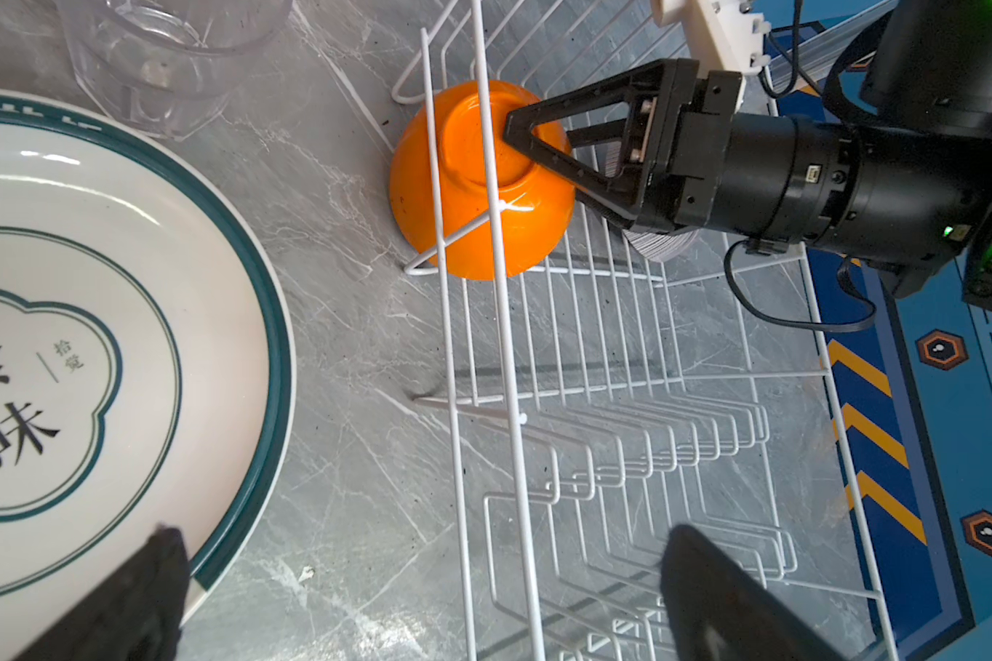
If the plate at pixel 22,382 were picked up and set down at the orange bowl at pixel 536,195, which way would it have moved across the image: left or right?
right
What vertical direction in the picture is the plate at pixel 22,382 from the orange bowl at pixel 536,195, up or down?
down
Destination is the plate at pixel 22,382. Moving the orange bowl at pixel 536,195 there: closer to the camera or farther from the camera?
closer
